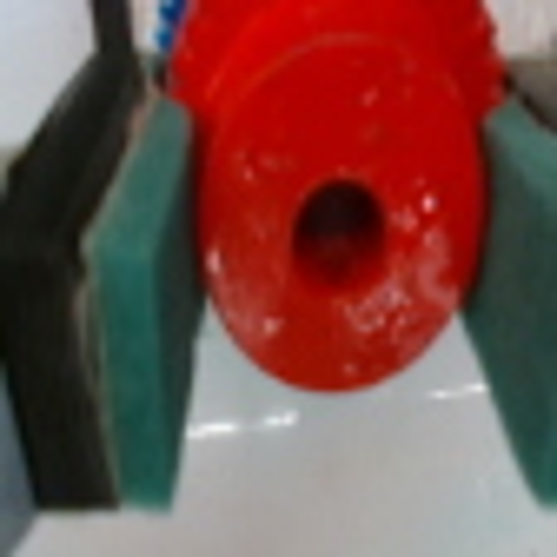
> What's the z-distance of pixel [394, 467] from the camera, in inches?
12.1
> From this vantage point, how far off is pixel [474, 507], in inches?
12.5
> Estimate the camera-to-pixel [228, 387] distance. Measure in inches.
11.6
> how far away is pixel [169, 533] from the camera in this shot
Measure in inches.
12.9
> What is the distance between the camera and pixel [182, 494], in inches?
12.5
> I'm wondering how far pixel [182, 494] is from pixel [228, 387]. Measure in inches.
3.6
